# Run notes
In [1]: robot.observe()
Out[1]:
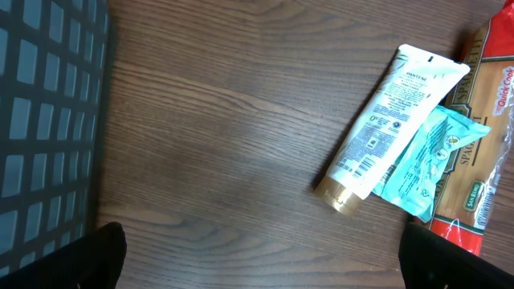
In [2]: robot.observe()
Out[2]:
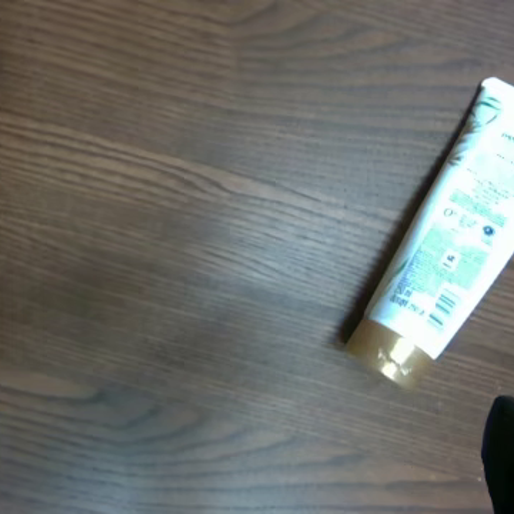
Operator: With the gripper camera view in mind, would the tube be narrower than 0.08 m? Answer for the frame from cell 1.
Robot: Yes
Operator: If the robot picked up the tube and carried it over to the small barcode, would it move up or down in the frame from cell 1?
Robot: Down
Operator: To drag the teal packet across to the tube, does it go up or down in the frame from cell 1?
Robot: Up
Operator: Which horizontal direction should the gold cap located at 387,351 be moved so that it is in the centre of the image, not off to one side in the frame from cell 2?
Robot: Left
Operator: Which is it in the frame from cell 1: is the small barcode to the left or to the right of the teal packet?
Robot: Left
